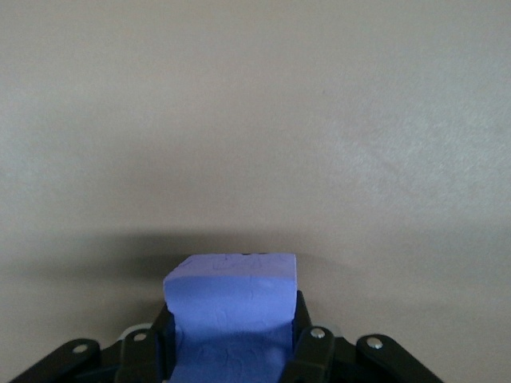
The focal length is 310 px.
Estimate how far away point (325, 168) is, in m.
0.194
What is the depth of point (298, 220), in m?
0.195
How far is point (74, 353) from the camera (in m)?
0.102
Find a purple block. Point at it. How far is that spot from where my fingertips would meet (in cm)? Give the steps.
Where the fingertips would meet: pixel (237, 305), depth ≈ 16.4 cm
Purple block: pixel (231, 302), depth ≈ 12.9 cm
Forward = object depth − fingertip depth = 12.9 − 16.4 = -3.5 cm
Right of the fingertips ≈ 0.0 cm
Down from the fingertips ≈ -1.4 cm
Straight-line distance = √(forward² + right² + down²) = √((-3.5)² + 0.0² + (-1.4)²) = 3.8 cm
